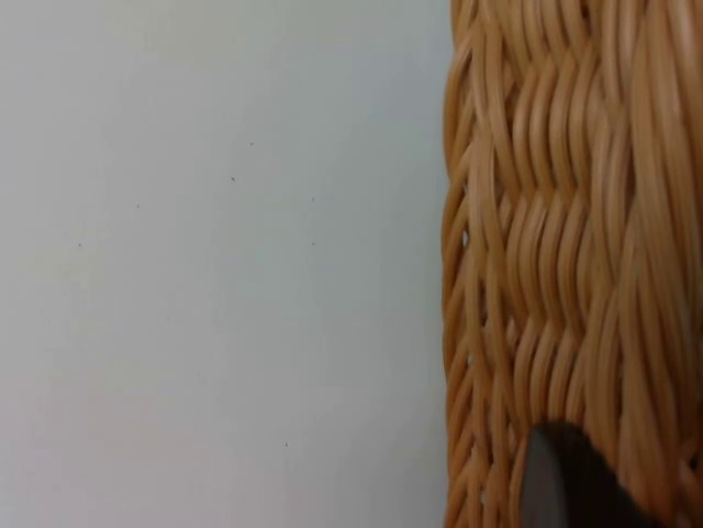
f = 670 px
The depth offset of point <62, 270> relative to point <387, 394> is -6 cm.
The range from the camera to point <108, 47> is 20 cm.
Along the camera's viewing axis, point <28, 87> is 19 cm out.
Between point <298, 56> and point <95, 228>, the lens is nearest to point <95, 228>.
